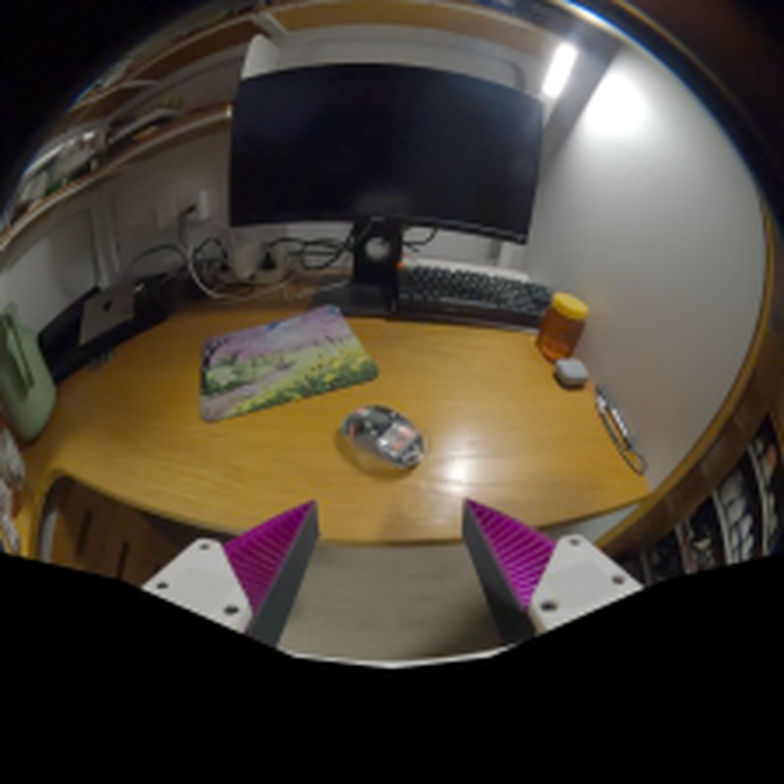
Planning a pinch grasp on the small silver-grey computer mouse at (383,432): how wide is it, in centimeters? 5
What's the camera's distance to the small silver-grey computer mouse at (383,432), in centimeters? 33
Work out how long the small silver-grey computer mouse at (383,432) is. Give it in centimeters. 9
